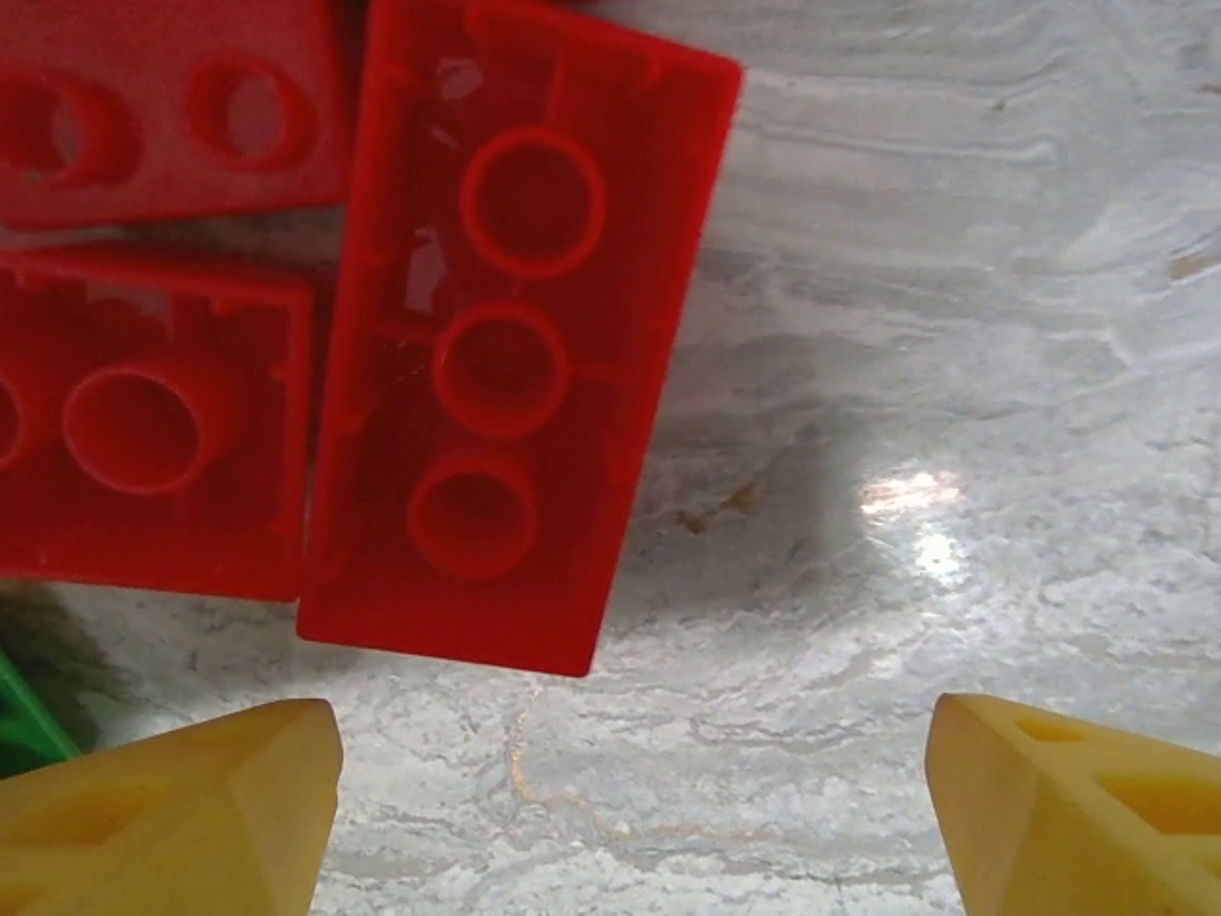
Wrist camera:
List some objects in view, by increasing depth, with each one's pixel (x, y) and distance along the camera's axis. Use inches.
- red toy brick: [126, 109]; 2.5 in
- red toy brick: [533, 182]; 2.7 in
- red toy brick: [155, 403]; 2.9 in
- green toy brick: [31, 739]; 3.7 in

